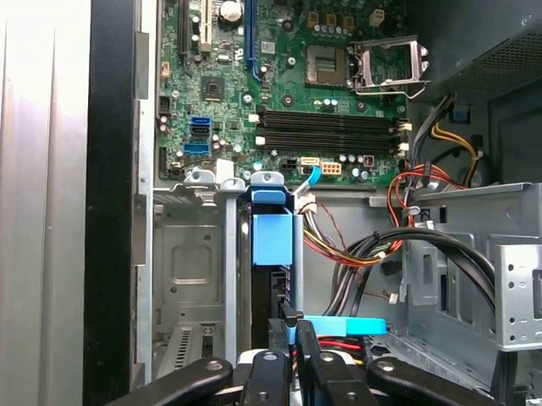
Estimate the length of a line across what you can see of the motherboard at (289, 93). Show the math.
Real span ≈ 23.1 cm
Edges: (159, 93), (400, 93)
Span in pixels = 400 - 159 = 241 px
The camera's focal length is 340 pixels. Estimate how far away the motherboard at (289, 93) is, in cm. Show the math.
Depth = focal length × real span / span in pixels = 340 × 23.1 / 241 = 32.6 cm
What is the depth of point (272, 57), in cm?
32.6
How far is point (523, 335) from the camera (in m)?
0.19
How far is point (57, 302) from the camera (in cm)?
29.9
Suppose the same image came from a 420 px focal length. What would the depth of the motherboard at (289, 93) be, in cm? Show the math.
Depth = focal length × real span / span in pixels = 420 × 23.1 / 241 = 40.3 cm
